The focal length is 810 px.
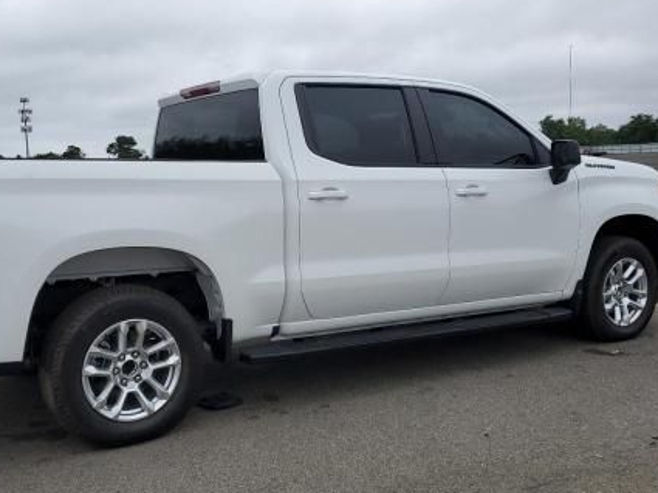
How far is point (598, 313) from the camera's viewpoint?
6089mm

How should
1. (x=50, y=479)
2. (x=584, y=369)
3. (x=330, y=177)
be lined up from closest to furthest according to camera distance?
(x=50, y=479)
(x=330, y=177)
(x=584, y=369)

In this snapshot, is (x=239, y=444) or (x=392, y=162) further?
(x=392, y=162)

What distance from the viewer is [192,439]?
4260mm

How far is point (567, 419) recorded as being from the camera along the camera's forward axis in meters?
4.50

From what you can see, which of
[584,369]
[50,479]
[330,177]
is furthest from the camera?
[584,369]

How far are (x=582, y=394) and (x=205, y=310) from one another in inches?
91.5

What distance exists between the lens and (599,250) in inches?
242

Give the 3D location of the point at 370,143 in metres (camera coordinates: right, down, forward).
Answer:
(0.25, -0.63, 5.01)

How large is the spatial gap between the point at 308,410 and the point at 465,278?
1.36 meters

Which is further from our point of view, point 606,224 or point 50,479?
point 606,224

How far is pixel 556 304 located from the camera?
241 inches

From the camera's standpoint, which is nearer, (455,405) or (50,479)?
(50,479)

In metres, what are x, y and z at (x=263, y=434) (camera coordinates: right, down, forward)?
(-0.35, 1.01, 4.33)

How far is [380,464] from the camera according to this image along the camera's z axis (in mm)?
3875

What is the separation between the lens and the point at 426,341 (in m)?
6.44

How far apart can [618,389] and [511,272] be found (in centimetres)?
101

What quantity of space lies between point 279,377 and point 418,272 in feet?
3.99

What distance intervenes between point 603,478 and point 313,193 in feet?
6.85

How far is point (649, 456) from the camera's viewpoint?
394 cm

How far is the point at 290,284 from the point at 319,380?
107cm

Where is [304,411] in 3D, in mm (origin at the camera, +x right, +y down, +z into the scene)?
(-146, 966, 4716)

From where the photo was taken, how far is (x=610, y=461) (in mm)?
3879
